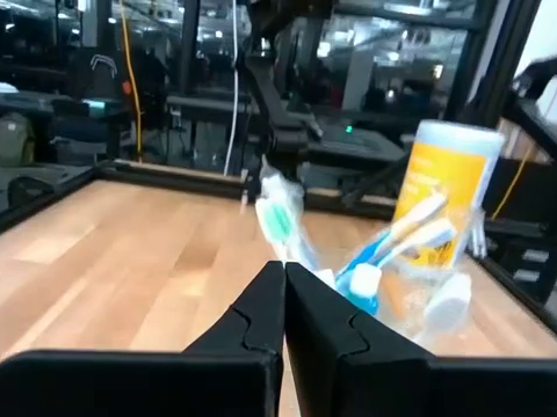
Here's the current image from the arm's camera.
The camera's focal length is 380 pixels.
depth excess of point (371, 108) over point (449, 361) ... 11.5 ft.
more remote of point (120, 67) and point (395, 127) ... Point (395, 127).
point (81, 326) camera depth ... 1.1 ft.
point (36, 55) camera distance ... 10.7 ft.
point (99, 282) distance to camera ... 1.3 ft.
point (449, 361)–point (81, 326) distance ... 1.2 ft.
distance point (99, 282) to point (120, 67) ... 9.5 ft.
